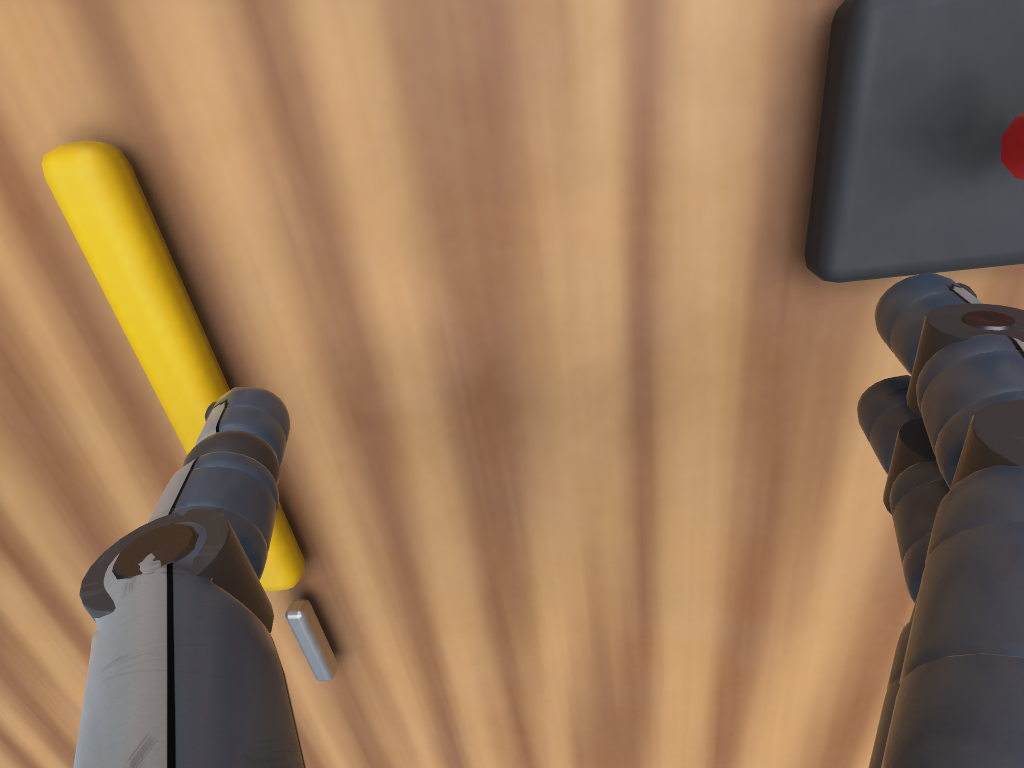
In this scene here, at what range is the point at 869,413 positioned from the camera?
0.12m

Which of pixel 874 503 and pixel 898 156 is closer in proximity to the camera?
pixel 898 156

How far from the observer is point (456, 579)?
0.25 metres

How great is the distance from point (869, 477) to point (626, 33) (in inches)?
6.82

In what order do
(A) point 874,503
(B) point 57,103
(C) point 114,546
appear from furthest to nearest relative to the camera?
(A) point 874,503 → (B) point 57,103 → (C) point 114,546

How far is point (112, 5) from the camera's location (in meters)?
0.15

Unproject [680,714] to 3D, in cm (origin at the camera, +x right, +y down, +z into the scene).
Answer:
(8.7, 17.0, 28.3)

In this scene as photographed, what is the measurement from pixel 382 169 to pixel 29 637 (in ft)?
1.05

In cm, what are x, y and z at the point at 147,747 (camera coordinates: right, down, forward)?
(-3.6, 3.6, 5.4)

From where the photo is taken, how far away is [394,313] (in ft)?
0.61

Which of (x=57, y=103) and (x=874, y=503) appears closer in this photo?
(x=57, y=103)

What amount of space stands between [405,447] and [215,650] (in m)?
0.15

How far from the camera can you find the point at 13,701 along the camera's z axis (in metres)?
0.33

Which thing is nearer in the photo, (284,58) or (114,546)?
(114,546)

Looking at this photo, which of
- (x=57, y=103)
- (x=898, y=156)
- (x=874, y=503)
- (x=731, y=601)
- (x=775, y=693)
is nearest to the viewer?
(x=898, y=156)

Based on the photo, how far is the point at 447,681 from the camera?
0.931ft

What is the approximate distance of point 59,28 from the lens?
0.497 feet

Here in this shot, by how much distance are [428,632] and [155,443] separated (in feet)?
0.48

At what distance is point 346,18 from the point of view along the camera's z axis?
0.477 feet

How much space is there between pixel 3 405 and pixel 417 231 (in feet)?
0.61

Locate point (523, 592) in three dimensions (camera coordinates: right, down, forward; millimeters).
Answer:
(5, 94, 247)

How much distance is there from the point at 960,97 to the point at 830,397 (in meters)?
0.09

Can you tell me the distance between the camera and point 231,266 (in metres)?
0.18
